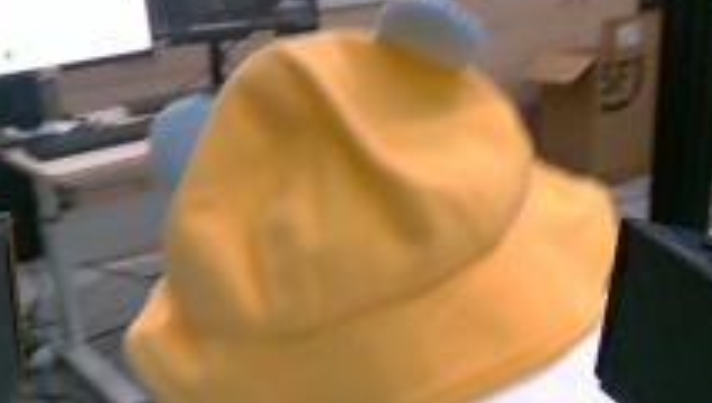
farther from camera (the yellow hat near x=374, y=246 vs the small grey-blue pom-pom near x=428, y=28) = small grey-blue pom-pom
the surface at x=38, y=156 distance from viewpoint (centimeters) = 142
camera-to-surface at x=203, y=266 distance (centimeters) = 29
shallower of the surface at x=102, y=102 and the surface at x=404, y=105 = surface at x=404, y=105
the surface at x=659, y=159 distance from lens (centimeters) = 149
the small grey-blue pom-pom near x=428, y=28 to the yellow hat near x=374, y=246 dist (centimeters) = 10
